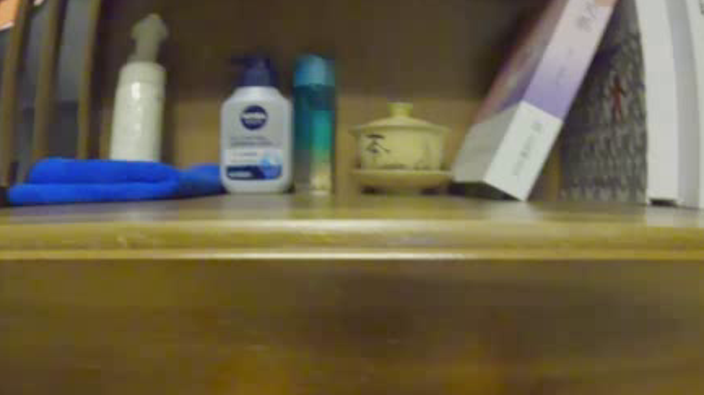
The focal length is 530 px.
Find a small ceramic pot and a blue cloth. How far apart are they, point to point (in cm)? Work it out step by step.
Small ceramic pot: at (400, 142), depth ≈ 40.6 cm
Blue cloth: at (69, 182), depth ≈ 32.9 cm
Offset in the image plane ≈ 24.7 cm
Depth offset = 40.6 − 32.9 = 7.7 cm
Total distance = √(offset in the image plane² + depth offset²) = √(24.7² + 7.7²) = 25.9 cm
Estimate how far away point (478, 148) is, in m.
0.363
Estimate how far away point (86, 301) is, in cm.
13.9
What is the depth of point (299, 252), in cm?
13.9
